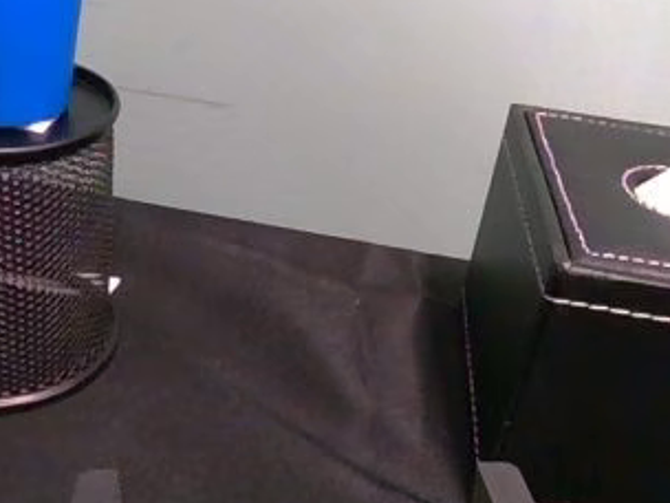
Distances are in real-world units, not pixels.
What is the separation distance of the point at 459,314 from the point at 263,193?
1.192 ft

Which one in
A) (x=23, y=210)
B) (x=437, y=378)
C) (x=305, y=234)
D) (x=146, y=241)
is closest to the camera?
(x=23, y=210)

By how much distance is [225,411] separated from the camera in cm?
30.2

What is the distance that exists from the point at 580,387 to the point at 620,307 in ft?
0.090

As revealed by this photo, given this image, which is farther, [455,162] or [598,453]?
[455,162]

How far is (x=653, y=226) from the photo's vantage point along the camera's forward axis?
268 millimetres

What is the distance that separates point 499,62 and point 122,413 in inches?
17.44

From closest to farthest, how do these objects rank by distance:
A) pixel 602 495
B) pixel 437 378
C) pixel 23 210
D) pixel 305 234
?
1. pixel 23 210
2. pixel 602 495
3. pixel 437 378
4. pixel 305 234

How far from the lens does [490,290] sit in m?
0.322

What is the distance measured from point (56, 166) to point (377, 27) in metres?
0.430

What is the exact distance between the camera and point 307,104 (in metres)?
0.675

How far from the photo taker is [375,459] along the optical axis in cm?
29.5

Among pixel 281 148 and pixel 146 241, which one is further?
pixel 281 148

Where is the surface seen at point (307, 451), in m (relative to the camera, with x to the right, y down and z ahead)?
(-0.010, 0.066, 0.293)

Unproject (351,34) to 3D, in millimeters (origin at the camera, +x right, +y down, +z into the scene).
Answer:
(11, -162, 643)

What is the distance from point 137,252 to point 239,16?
1.048 ft

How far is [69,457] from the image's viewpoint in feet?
0.888

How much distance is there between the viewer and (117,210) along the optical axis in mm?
412

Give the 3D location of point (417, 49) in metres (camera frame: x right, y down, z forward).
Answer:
(0.060, -0.149, 0.644)

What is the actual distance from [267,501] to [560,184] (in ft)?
0.444

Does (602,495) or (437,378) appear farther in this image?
(437,378)

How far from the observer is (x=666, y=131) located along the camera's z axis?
0.343m

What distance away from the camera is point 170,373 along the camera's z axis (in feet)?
1.032
